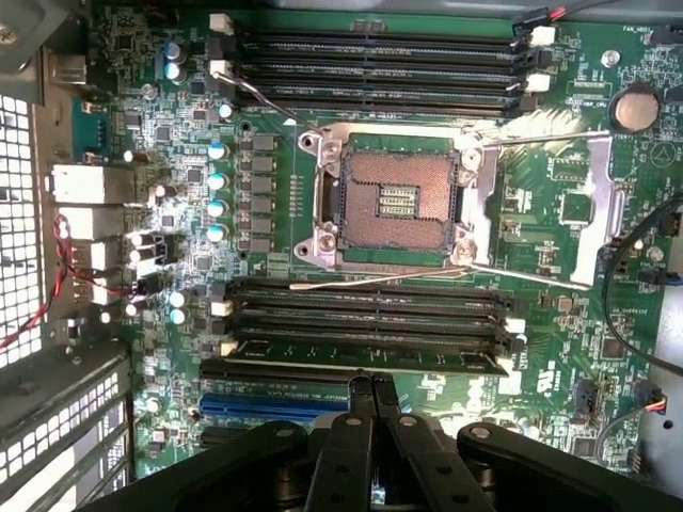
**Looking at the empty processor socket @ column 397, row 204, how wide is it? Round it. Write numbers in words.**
Six centimetres

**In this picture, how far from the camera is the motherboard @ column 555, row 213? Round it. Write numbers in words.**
Twenty-one centimetres

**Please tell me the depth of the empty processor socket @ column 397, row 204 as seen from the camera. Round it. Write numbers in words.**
Twenty-one centimetres

